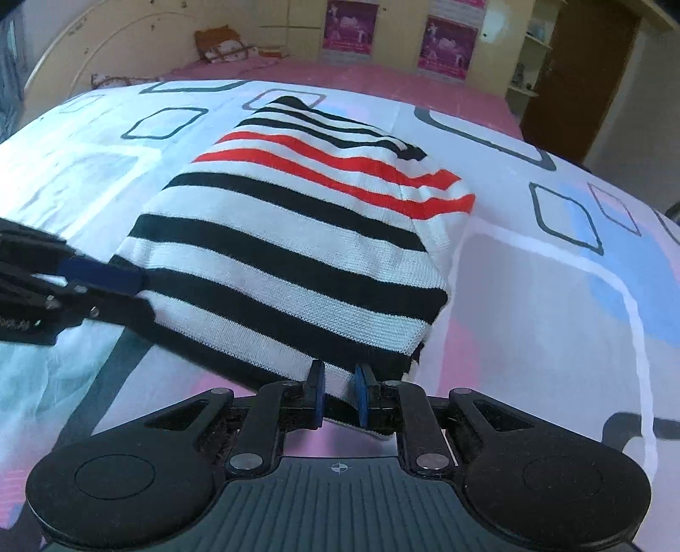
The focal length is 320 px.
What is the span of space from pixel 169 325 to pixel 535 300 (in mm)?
272

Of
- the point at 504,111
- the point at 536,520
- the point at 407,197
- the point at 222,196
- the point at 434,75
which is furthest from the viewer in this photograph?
the point at 434,75

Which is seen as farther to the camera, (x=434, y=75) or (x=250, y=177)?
(x=434, y=75)

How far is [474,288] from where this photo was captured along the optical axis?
0.764ft

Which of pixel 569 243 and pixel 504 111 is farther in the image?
pixel 504 111

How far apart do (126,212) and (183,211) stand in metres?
0.106

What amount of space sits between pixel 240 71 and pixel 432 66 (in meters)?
1.442

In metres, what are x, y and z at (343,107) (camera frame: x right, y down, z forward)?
(0.005, -0.288, 0.428)

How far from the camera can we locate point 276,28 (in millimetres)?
1865

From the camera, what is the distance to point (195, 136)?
34.3 cm

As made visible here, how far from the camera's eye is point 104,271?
0.522 ft

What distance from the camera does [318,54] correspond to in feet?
6.599

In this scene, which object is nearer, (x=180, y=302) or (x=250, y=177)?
(x=180, y=302)

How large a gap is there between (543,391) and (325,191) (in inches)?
8.21

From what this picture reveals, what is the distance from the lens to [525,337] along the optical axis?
0.683ft

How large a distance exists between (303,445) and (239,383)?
0.049 meters

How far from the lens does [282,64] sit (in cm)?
159.1

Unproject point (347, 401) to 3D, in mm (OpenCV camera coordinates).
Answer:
(4, 55, 160)

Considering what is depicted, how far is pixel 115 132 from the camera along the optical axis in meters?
0.358

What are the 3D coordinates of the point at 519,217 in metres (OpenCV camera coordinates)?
(0.198, -0.086, 0.303)

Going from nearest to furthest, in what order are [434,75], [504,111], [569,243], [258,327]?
[258,327] → [569,243] → [504,111] → [434,75]

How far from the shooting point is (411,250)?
0.633 ft

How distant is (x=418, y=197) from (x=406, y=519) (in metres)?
0.225
